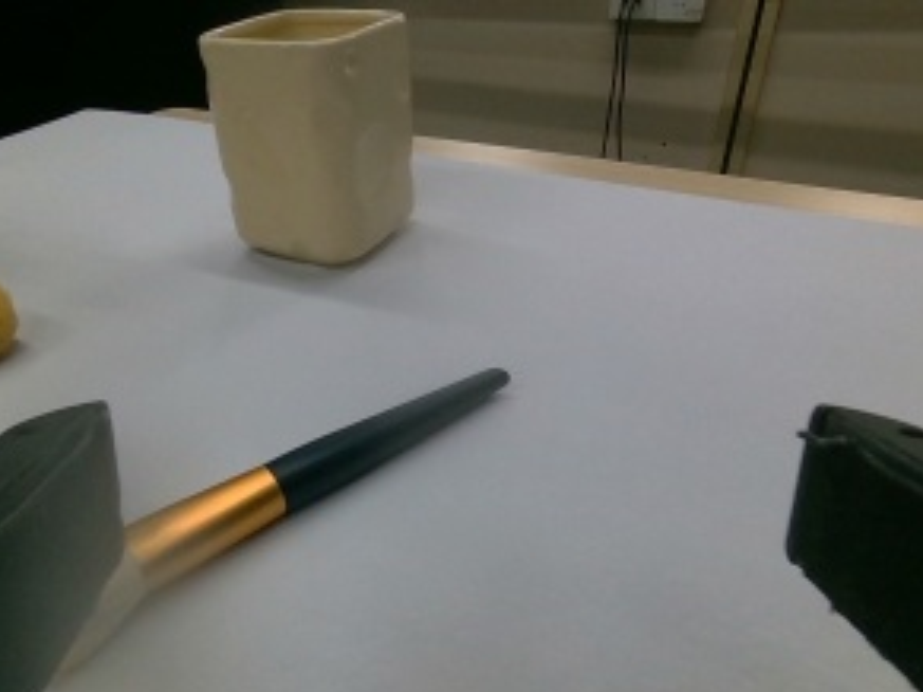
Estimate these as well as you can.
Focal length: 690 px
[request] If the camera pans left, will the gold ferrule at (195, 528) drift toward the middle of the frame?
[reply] yes
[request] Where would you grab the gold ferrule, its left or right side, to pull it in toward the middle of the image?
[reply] right
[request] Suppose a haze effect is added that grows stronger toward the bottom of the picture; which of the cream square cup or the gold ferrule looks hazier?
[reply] the gold ferrule
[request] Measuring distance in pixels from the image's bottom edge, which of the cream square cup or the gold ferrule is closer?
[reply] the gold ferrule
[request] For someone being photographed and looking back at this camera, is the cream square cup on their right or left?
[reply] right
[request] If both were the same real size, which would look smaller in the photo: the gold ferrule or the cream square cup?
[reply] the cream square cup
